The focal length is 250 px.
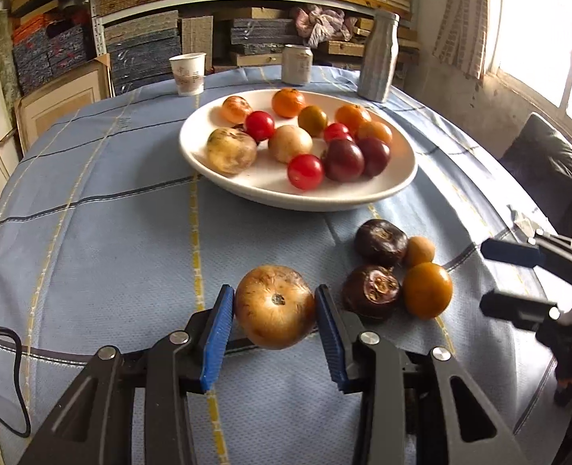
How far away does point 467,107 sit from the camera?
1058mm

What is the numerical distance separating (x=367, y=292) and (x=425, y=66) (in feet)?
5.890

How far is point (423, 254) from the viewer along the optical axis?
0.163 m

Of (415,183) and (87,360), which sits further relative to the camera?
(415,183)

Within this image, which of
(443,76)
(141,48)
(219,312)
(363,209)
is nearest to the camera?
(219,312)

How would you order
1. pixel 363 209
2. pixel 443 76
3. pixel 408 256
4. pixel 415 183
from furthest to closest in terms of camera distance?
pixel 443 76, pixel 415 183, pixel 363 209, pixel 408 256

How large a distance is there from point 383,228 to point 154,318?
172mm

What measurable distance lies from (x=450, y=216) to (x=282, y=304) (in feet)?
0.671

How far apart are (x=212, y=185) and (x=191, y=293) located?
11.1 centimetres

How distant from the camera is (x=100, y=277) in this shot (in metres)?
0.148

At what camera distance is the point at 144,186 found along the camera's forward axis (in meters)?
0.217

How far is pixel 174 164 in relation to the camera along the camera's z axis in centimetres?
24.1

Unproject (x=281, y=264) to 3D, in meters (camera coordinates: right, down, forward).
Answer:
(-0.003, 0.022, 0.172)

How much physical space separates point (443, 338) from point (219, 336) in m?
0.148

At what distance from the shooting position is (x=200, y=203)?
20.5 centimetres

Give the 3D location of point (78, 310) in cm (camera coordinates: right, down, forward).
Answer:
(-15.2, 5.8, 12.6)

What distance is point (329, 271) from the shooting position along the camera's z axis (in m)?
0.171

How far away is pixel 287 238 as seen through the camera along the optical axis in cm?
18.8

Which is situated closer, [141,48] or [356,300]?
[356,300]

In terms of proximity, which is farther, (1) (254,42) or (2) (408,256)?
(1) (254,42)

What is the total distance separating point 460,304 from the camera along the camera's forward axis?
0.155 metres

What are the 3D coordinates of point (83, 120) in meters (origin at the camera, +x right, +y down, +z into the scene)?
(-0.422, -0.237, 0.344)
